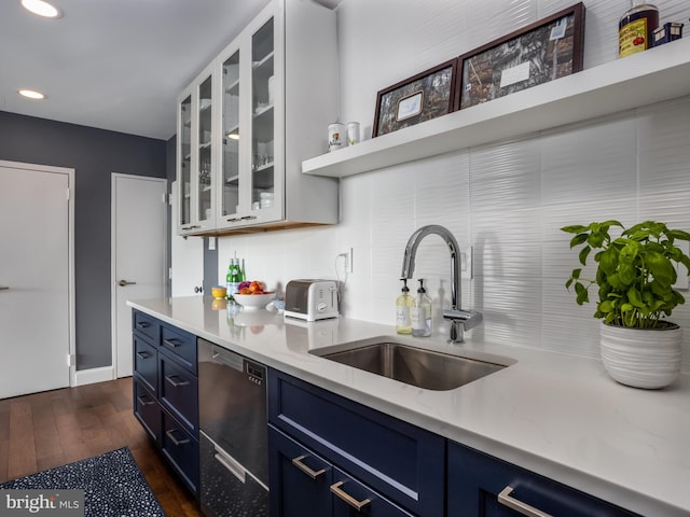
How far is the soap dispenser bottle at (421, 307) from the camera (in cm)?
145.8
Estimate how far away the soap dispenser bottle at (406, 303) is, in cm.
151.7
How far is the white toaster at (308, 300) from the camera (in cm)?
188.5
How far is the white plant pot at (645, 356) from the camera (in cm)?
86.2
